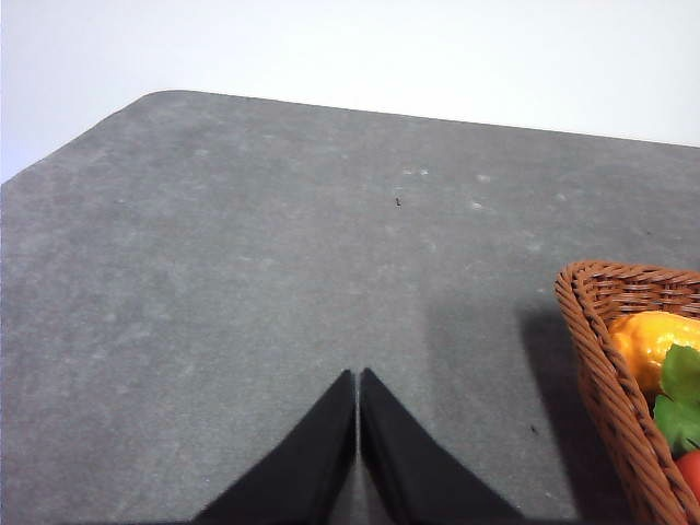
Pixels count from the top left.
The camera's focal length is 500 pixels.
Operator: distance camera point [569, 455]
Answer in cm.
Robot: About 25.9 cm.
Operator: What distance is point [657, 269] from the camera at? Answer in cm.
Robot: Estimated at 29.6 cm.
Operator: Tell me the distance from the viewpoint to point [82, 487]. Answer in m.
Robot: Estimated at 0.220 m.
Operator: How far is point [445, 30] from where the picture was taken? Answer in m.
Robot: 0.666 m.
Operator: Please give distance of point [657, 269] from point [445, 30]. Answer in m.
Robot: Best guess: 0.490 m.
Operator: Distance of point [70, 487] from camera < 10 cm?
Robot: Nope
